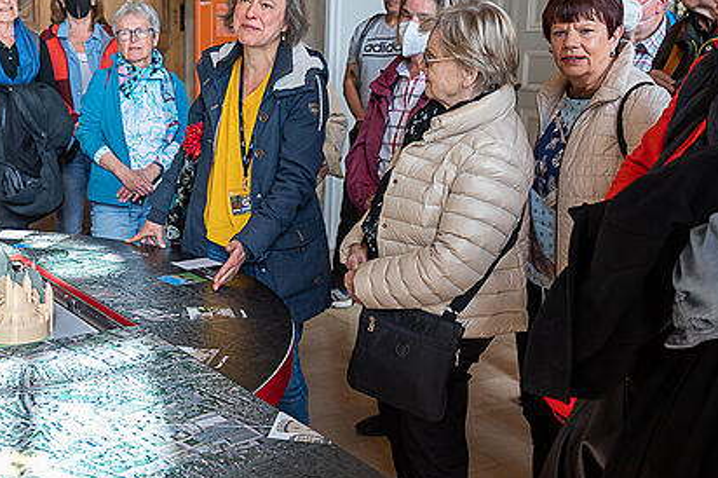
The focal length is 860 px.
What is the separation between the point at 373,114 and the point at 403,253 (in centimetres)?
154

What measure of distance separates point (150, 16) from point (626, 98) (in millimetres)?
1893

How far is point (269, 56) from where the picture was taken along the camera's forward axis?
230 centimetres

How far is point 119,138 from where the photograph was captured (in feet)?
10.1

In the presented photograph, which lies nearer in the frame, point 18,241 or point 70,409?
point 70,409

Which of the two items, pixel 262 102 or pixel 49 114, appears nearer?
pixel 262 102

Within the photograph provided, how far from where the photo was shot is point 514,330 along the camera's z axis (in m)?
1.98

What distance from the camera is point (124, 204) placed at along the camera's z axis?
10.1ft

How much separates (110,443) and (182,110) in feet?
7.80

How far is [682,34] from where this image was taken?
8.62 feet

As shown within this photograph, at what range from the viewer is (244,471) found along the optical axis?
1030 mm

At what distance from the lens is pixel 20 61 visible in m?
3.00

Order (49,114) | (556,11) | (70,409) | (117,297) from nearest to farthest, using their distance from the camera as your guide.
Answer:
(70,409), (117,297), (556,11), (49,114)

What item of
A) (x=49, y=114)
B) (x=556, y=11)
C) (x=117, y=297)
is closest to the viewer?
(x=117, y=297)

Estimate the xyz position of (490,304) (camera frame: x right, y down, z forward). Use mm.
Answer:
(281, 140, 1897)

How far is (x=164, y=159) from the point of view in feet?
10.4

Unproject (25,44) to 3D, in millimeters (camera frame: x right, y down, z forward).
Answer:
(-1220, -710, 3015)

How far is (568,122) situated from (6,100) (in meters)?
1.93

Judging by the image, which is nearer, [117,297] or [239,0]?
[117,297]

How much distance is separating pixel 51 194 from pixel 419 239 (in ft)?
5.34

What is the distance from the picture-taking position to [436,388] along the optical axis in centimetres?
185

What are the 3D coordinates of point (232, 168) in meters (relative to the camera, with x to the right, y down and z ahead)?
(-0.34, -0.19, 2.29)

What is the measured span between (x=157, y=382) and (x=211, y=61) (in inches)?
53.5
